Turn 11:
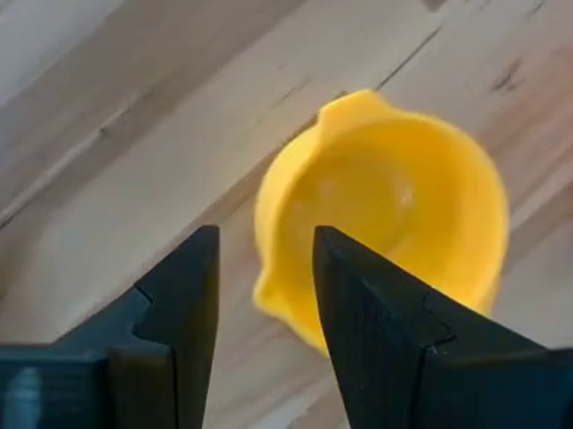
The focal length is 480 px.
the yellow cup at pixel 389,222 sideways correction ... 47 mm right
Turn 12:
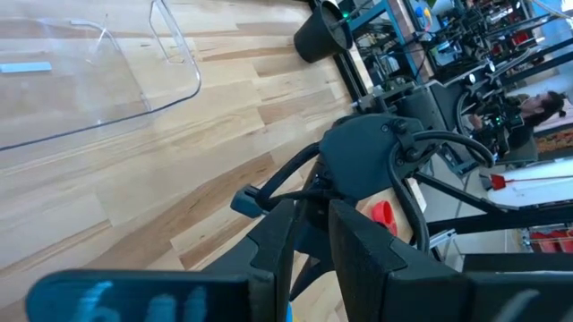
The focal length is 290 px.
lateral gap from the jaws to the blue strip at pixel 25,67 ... 285 mm left
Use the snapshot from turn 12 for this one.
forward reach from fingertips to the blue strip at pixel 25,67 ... 218 mm
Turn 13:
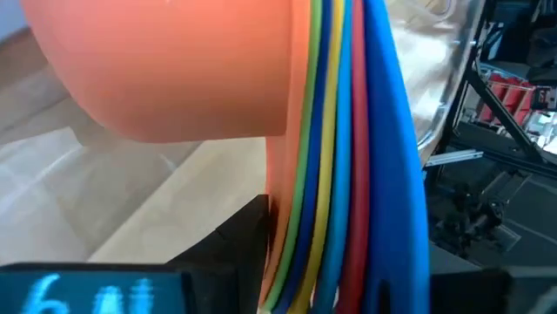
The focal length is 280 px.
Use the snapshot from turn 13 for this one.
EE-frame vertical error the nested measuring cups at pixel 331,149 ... 33 mm up
